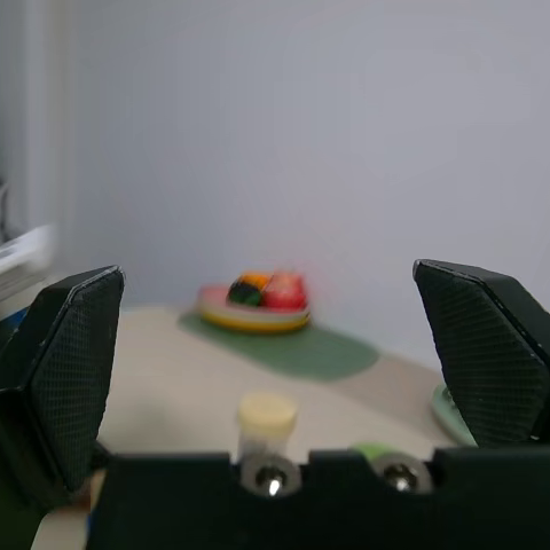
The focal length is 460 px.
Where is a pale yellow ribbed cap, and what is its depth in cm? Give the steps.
Pixel: (266, 415)
Edges: (238, 412), (296, 418)
Span in the image = √((296 - 238)² + (418 - 412)²) = 58 px
Real span ≈ 3.2 cm
Distance = focal length × real span / span in the image = 460 × 3.2 / 58 = 25.4 cm
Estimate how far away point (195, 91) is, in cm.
93.0
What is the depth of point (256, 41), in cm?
81.4
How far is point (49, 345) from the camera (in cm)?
6.8
